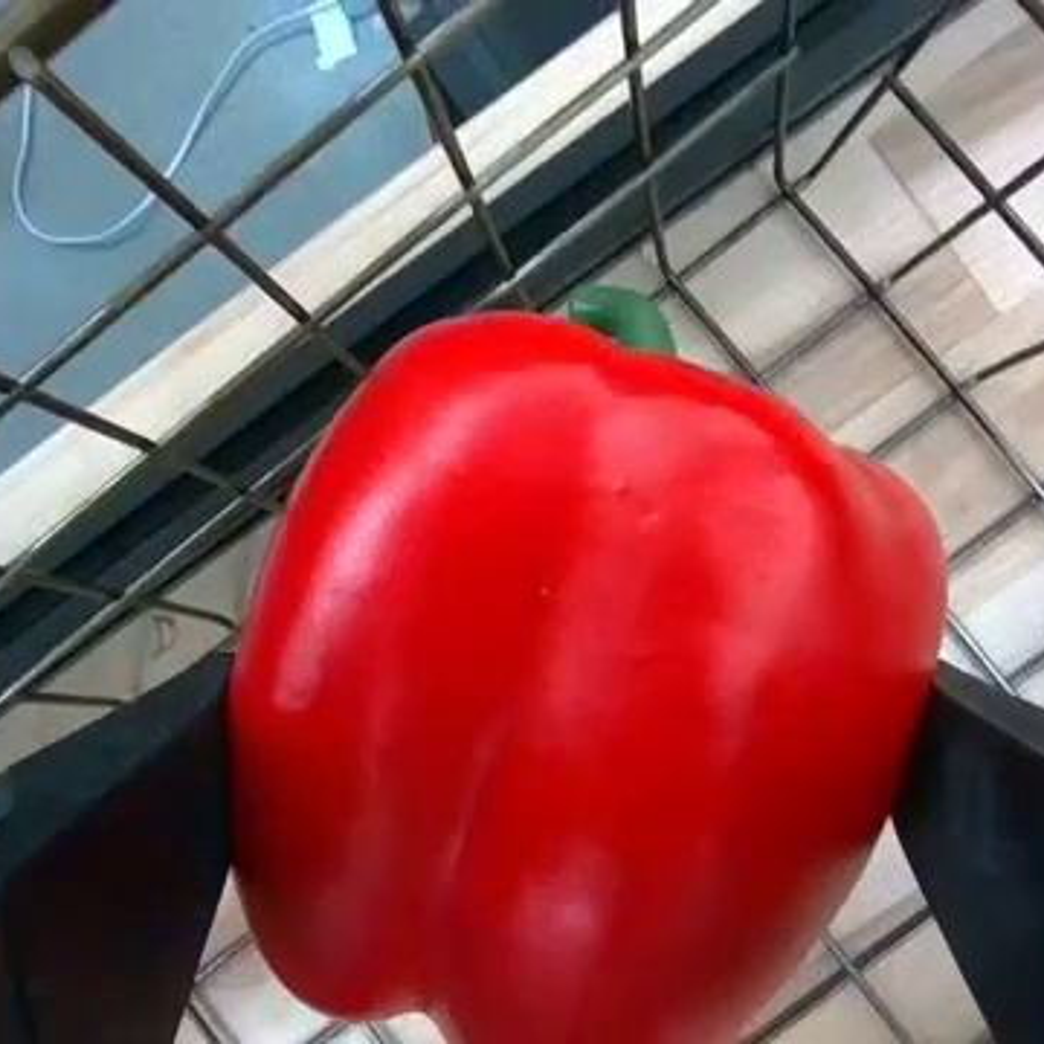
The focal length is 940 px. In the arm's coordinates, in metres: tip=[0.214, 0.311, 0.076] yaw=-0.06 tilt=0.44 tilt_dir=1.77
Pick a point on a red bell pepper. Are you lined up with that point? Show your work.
Red bell pepper: at (593, 668)
Where the gripper would land: (567, 694)
Error right in the image: about 0.004 m
Error up in the image: about 0.005 m
Image right, in the arm's axes = (cos(yaw), sin(yaw)) = (cos(-0.06), sin(-0.06)) = (0.998, -0.060)
Image up, in the arm's axes = (-sin(yaw), cos(yaw)) = (0.060, 0.998)
Move = error right * image right + error up * image up = 0.004 * (0.998, -0.060) + 0.005 * (0.060, 0.998) = (0.004, 0.005) m
Target = tip + move = (0.214, 0.311) + (0.004, 0.005) = (0.218, 0.316) m
Length of the move = sqrt(0.004^2 + 0.005^2) = 0.006 m
Lined up (within 0.02 m)? 0.006 < 0.02, so yes
